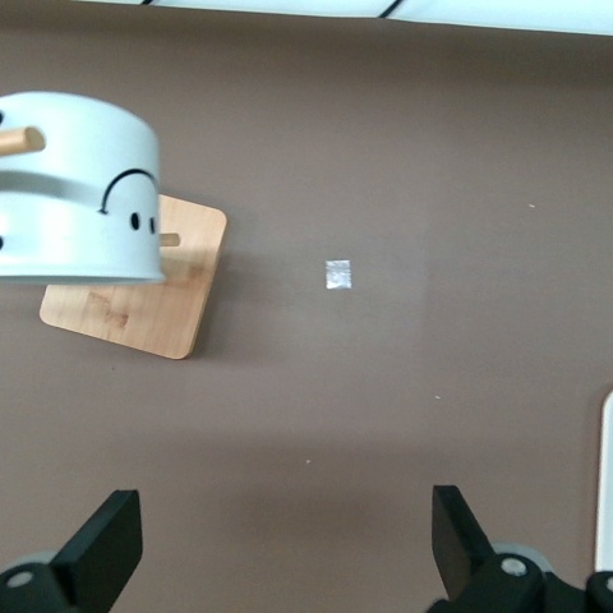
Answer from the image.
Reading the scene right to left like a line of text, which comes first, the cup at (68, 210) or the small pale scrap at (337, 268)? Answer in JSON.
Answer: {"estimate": "the small pale scrap"}
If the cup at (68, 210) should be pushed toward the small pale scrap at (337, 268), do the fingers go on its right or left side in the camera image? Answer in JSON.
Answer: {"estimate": "left"}
